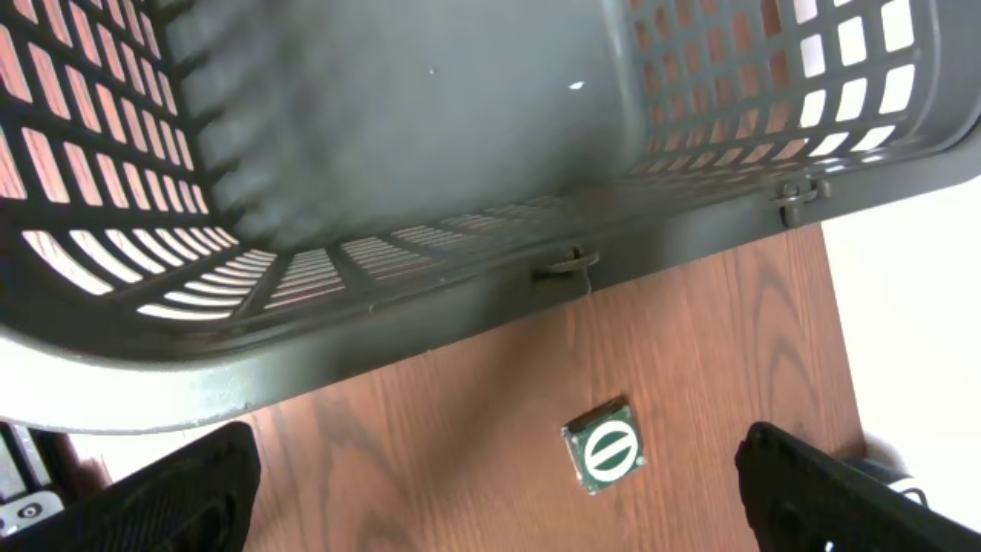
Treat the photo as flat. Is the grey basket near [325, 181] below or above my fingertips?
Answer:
above
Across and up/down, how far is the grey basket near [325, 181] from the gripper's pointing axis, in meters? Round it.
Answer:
left: 0.12 m; down: 0.03 m
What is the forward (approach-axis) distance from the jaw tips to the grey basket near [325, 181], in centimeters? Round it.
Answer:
about 29 cm
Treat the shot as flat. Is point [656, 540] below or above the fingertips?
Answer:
below
